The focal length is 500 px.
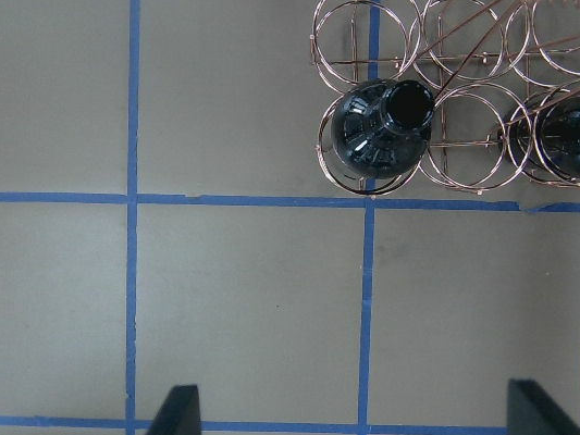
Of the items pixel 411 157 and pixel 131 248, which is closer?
pixel 411 157

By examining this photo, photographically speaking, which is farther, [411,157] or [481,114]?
[481,114]

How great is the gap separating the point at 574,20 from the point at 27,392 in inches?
26.75

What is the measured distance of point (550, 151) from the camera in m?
0.374

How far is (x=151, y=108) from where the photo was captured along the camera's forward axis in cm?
51.3

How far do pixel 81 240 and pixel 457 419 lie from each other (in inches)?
17.01

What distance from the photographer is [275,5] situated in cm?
49.8

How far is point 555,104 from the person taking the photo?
0.377 meters

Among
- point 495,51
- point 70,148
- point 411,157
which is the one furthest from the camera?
point 70,148

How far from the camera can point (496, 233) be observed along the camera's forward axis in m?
0.505

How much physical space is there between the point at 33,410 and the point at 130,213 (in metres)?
0.234

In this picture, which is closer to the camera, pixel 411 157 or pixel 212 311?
pixel 411 157

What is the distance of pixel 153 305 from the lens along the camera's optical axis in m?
0.530

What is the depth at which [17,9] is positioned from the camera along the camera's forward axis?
51.2cm

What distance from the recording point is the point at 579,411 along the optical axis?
1.689ft

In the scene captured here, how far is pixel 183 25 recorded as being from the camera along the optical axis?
1.655 feet

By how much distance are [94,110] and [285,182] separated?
0.678ft

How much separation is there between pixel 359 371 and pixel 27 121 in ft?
1.396

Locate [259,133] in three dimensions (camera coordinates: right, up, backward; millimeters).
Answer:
(-31, 85, -509)

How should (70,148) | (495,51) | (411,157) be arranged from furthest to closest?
(70,148) > (495,51) > (411,157)

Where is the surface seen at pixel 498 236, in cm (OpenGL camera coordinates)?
(21.4, -2.0, -50.5)

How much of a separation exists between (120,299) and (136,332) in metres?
0.038

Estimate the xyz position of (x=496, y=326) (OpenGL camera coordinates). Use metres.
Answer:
(0.214, -0.113, -0.512)
